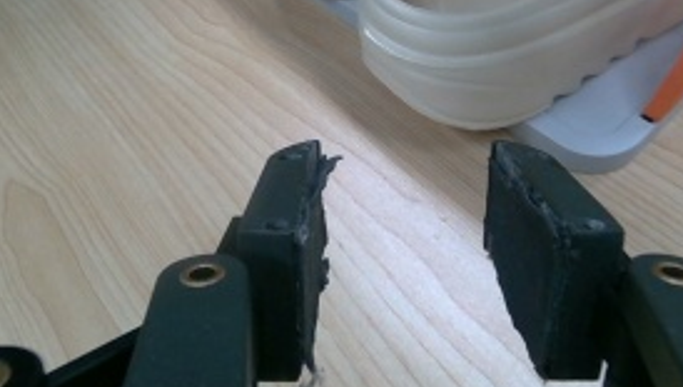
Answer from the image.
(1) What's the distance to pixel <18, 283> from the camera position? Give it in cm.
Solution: 23.4cm.
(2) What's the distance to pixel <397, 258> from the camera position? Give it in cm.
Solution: 20.6cm.
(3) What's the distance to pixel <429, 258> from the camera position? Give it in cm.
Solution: 20.3cm.
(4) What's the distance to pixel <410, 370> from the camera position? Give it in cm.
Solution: 18.5cm.
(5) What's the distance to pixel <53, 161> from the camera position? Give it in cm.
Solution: 26.6cm.
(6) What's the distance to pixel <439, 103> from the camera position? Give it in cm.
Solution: 19.8cm.
